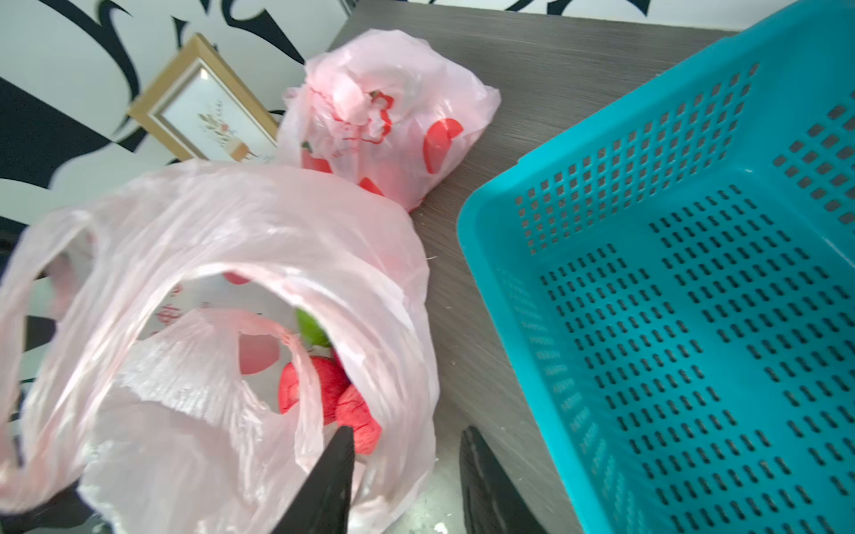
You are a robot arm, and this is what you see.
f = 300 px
How far above or below the gripper's pointing line does the pink bag at (x=390, y=112) sit in the in-hand camera? Reply in plain English. According to the wrist camera, the pink bag at (x=390, y=112) sits relative to the claw's center line at 85 millimetres up.
In the direction the gripper is pointing, how far off is the teal basket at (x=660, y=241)? Reply in plain English. The approach-axis offset between the TCP and the teal basket is 179 millimetres.
how far do I still have to push forward to be even with the pink bag at (x=390, y=112)
Reply in plain English. Only counting the approach direction, the pink bag at (x=390, y=112) is forward of the fingertip plane by 245 millimetres.
lateral offset of the pink bag at (x=390, y=112) from the gripper fingers? Reply in plain English. The TCP must translate sideways to align with the pink bag at (x=390, y=112), by 24 millimetres to the left.
what's the side-to-side gap from the fingers to the teal basket
Reply in plain English. For the fingers to line up with the teal basket, the hand should shift 211 millimetres to the right.
